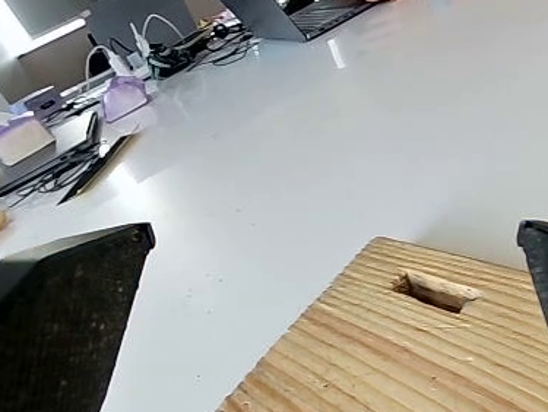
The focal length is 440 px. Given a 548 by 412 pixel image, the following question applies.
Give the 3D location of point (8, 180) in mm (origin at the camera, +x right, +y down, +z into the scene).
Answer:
(-448, -44, 807)

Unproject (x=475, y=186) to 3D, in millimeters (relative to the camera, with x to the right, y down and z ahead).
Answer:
(125, -12, 263)

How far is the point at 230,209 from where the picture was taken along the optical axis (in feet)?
1.287

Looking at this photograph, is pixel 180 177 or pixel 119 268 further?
pixel 180 177

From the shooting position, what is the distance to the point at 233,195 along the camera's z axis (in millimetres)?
411

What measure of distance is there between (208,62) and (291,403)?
37.45 inches

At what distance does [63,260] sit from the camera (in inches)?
2.88

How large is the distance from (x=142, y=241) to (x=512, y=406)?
0.119 m

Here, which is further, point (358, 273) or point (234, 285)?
point (234, 285)

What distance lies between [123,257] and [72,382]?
0.025m

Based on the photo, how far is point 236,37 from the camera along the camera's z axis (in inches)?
42.87

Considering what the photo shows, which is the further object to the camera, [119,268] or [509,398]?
[509,398]

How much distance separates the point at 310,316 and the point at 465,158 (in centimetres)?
17.0

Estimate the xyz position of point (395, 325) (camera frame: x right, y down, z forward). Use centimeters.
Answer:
(4.8, 4.8, 17.2)

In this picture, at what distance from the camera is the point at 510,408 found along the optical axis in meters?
0.130

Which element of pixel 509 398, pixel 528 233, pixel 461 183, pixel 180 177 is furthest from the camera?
pixel 180 177

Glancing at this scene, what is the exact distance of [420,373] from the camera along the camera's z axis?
0.499 feet

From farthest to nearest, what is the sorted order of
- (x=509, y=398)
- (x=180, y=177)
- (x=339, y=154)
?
(x=180, y=177) → (x=339, y=154) → (x=509, y=398)

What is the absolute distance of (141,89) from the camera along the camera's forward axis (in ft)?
3.057

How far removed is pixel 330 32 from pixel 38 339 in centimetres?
76.0

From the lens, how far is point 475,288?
169 millimetres

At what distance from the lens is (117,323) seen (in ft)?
0.290

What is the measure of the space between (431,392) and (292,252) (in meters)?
0.163
